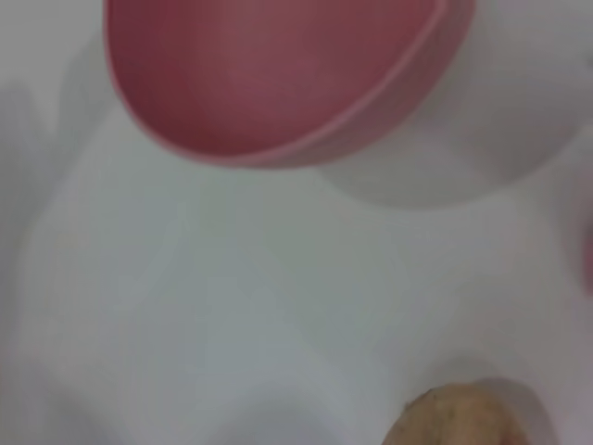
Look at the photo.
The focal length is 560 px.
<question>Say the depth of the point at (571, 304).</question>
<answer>21.0 cm</answer>
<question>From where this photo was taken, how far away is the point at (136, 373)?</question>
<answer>27.6 cm</answer>
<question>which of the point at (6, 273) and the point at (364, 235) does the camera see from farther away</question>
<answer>the point at (6, 273)</answer>
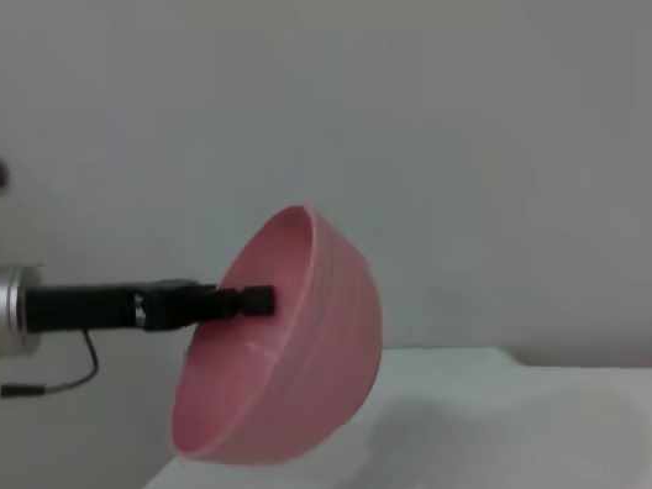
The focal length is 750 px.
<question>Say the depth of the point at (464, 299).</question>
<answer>60.8 cm</answer>
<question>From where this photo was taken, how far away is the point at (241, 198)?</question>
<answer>72.0 cm</answer>
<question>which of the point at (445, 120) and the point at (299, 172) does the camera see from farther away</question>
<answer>the point at (299, 172)</answer>
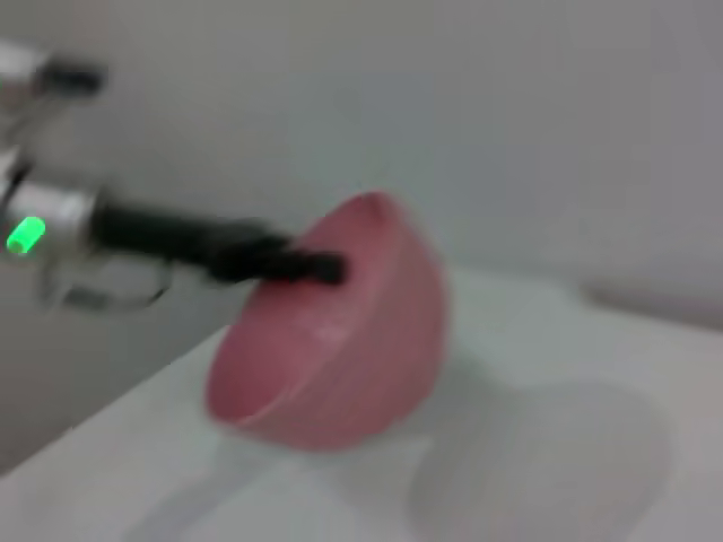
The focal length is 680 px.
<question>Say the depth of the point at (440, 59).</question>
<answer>50.7 cm</answer>
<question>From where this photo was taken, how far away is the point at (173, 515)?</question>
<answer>51.5 cm</answer>
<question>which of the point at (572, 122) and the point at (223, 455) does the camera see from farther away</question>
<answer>the point at (223, 455)</answer>
